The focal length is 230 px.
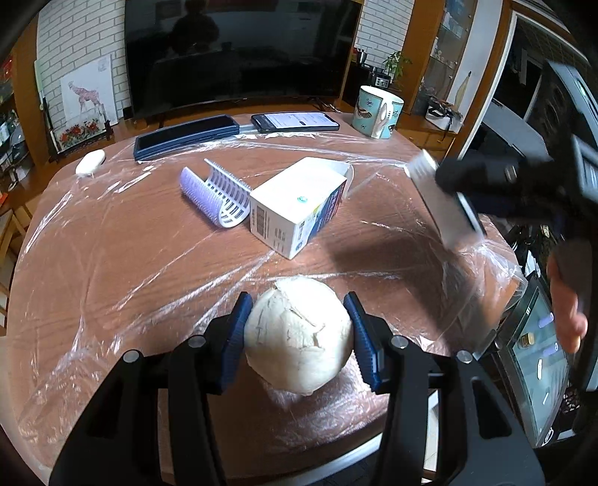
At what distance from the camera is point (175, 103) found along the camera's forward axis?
2.920 feet

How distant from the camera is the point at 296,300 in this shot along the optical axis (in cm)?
10.1

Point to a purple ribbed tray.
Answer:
(217, 194)

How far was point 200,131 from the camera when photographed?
27.2cm

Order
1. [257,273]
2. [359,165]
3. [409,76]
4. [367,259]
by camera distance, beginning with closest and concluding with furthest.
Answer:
[257,273] → [367,259] → [359,165] → [409,76]

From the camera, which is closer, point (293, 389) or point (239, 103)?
point (293, 389)

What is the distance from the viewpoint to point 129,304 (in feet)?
0.458

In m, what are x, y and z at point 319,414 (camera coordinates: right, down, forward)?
(0.015, 0.110, 0.118)

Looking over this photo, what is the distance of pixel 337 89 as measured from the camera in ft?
3.920

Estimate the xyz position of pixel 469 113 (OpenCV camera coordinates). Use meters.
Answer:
(1.689, -1.271, 1.478)

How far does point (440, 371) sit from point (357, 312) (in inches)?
1.81

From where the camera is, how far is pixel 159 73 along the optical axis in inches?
28.10

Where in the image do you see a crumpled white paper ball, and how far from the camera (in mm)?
[298, 338], 90 mm

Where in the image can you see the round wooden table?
[93,262]

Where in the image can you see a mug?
(378, 112)

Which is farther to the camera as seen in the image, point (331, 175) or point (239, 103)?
point (239, 103)

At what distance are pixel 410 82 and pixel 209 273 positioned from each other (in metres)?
2.156

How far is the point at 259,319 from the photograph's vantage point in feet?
0.320

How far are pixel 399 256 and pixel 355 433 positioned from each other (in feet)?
0.527

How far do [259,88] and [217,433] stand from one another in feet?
4.456

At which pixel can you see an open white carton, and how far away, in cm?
[299, 209], 16.1 cm

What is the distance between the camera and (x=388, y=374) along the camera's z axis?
0.065m
